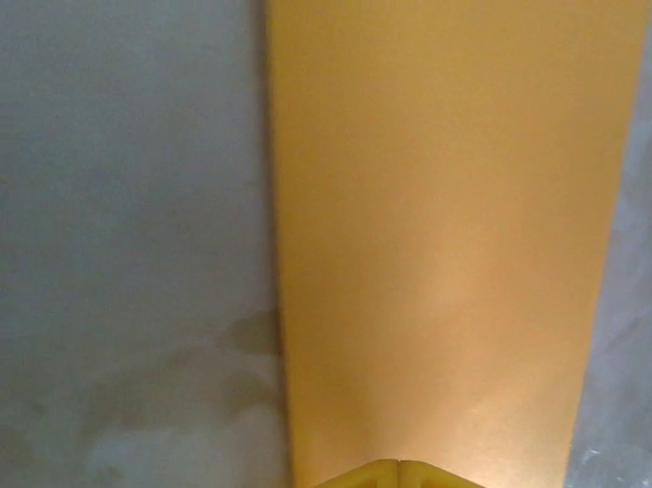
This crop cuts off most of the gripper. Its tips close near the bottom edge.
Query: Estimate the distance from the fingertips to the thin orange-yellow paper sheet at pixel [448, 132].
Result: 6.6 cm
